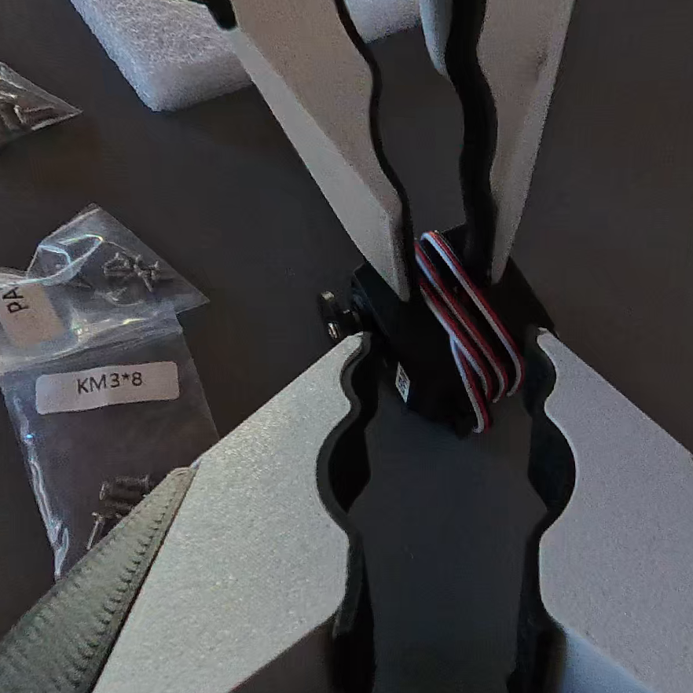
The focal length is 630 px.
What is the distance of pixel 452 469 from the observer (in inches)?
6.22

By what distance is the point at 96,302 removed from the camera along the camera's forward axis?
0.168 meters

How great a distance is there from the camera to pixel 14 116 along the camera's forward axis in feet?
0.658

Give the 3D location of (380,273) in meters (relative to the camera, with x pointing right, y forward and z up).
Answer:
(0.010, 0.148, 0.016)

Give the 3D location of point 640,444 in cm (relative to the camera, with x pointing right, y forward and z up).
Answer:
(4.6, 9.0, -1.5)

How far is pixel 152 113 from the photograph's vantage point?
0.676 feet

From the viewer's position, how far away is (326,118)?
12.8 centimetres

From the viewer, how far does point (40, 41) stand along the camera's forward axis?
21.6 centimetres

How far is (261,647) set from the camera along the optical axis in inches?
2.72

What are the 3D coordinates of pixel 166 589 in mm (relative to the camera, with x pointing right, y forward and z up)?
(-20, 78, -30)

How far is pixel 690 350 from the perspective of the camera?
0.176 meters

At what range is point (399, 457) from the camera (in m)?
0.159
